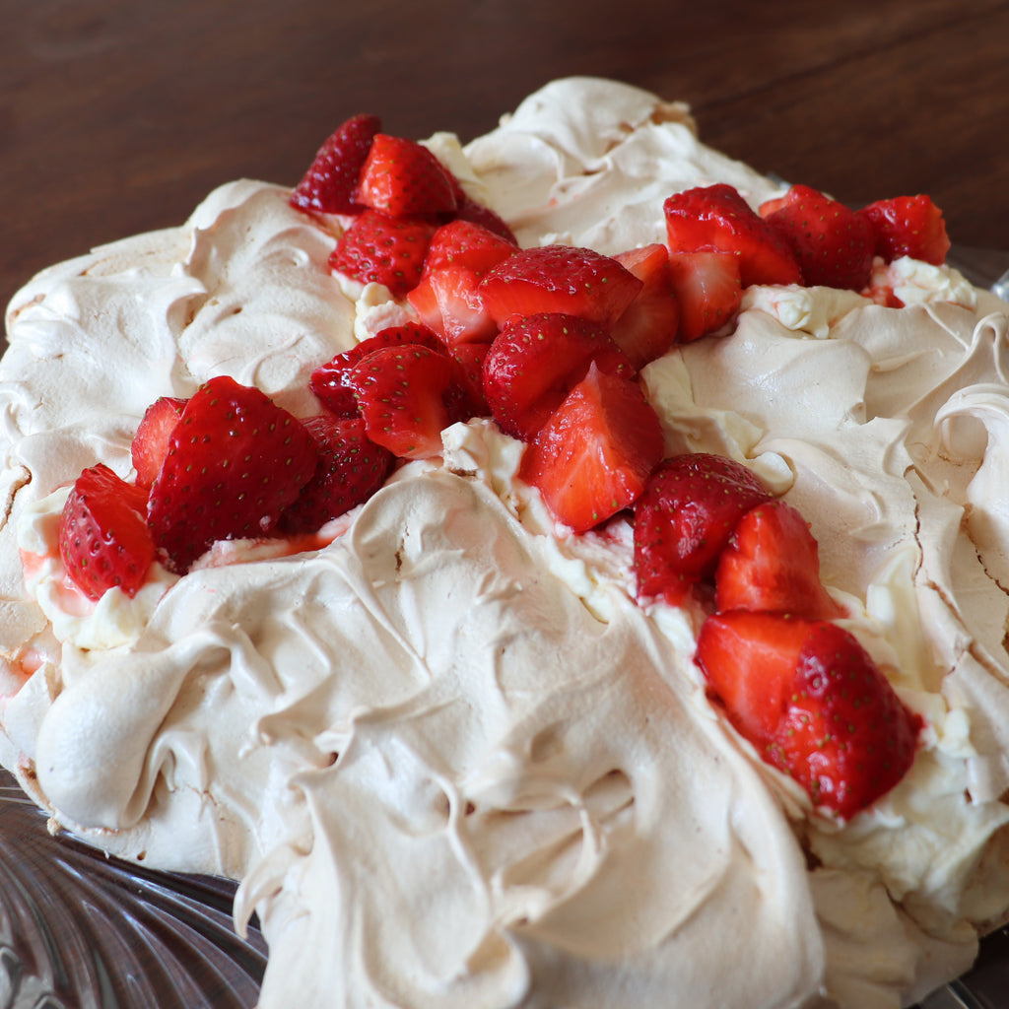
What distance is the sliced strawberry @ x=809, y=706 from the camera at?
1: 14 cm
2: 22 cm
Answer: 2
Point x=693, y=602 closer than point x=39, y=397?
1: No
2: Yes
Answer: 2
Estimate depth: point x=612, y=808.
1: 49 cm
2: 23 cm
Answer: 2
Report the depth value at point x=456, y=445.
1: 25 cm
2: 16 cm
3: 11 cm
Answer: 1
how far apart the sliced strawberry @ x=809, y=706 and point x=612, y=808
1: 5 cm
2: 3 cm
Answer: 2
